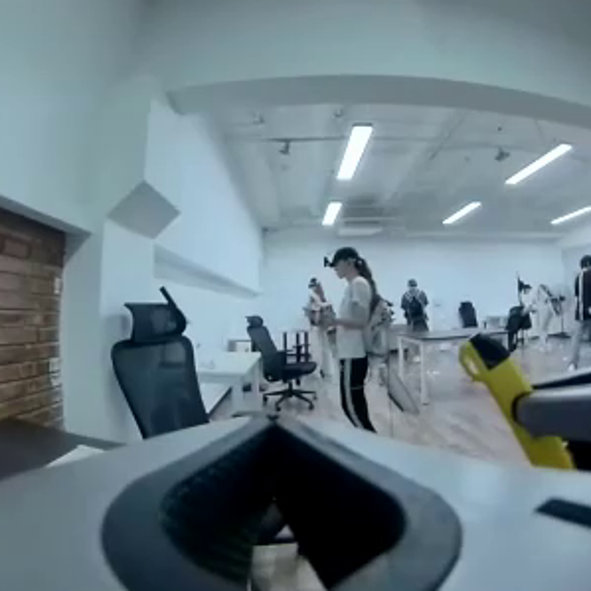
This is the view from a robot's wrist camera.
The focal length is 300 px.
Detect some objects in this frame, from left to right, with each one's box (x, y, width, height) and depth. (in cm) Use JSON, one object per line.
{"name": "black office chair", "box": [111, 289, 182, 257], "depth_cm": 111.3}
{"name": "white desk", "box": [196, 352, 67, 61], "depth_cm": 177.4}
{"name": "black office chair", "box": [247, 316, 69, 95], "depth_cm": 320.7}

